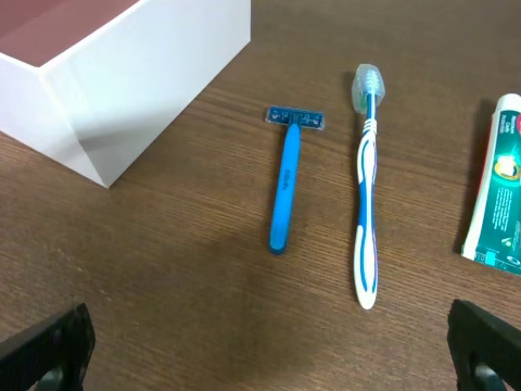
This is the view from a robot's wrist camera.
To move the toothpaste tube closer to the middle of the picture, which way would it have to go, right or left? Answer in JSON.
=> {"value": "left"}
If the gripper moved sideways into the toothpaste tube, which side of the gripper, left or right, would trail behind the contact, as the camera sees it? Answer in JSON.
=> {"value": "left"}
